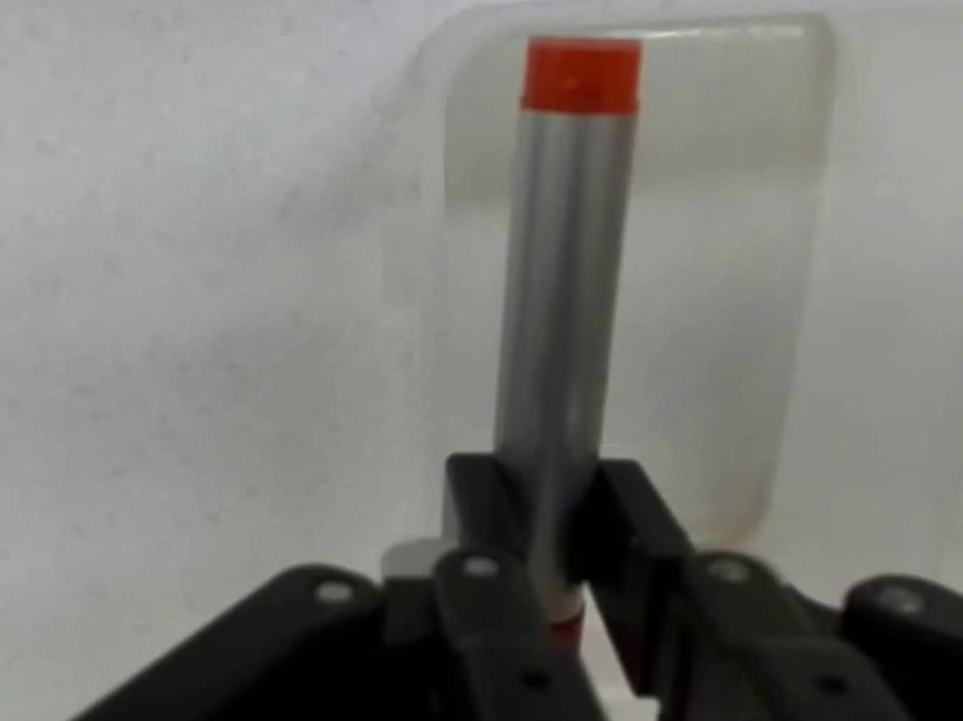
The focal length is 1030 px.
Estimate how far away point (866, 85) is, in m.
0.27
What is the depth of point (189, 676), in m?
0.10
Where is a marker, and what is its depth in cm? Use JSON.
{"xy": [579, 92], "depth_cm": 14.4}
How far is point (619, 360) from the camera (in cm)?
30.2
